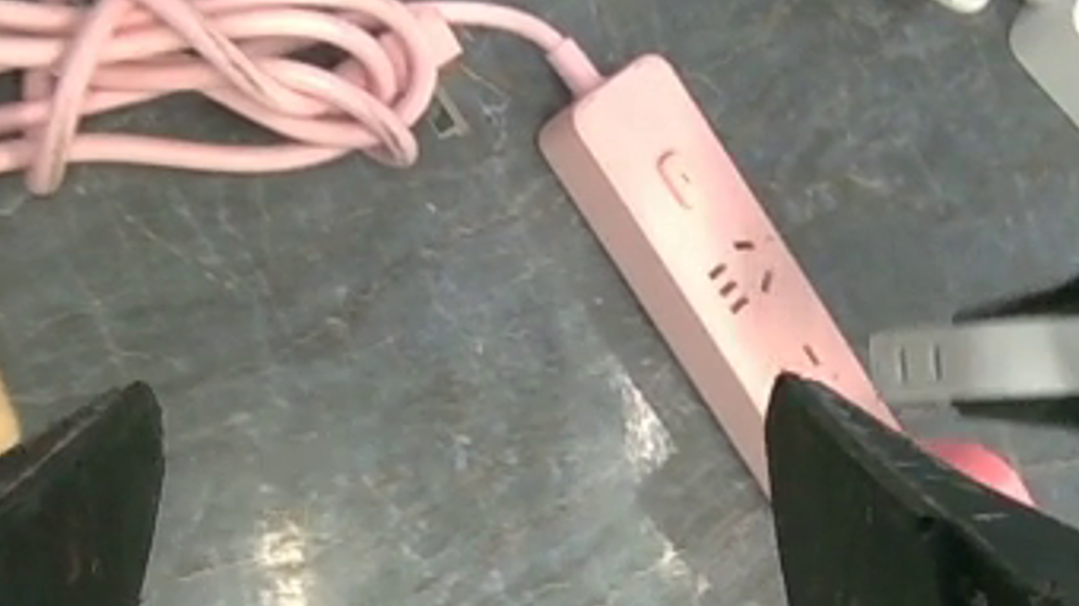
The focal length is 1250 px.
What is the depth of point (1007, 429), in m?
0.47
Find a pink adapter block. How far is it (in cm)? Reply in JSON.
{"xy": [636, 157], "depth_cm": 38.0}
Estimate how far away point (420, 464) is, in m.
0.36
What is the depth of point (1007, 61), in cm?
50.2
